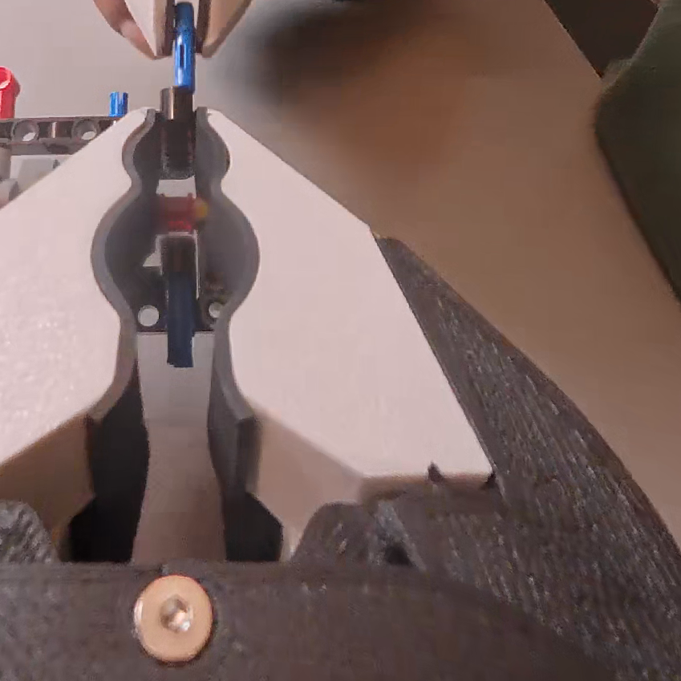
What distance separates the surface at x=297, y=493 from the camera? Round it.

About 3 inches.

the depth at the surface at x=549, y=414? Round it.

About 3 inches.

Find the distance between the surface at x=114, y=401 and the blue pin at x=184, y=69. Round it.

About 4 inches.

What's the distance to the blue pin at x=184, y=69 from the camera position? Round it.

About 5 inches.

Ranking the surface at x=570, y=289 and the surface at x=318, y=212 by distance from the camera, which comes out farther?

The surface at x=570, y=289.

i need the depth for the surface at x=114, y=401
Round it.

About 3 inches.

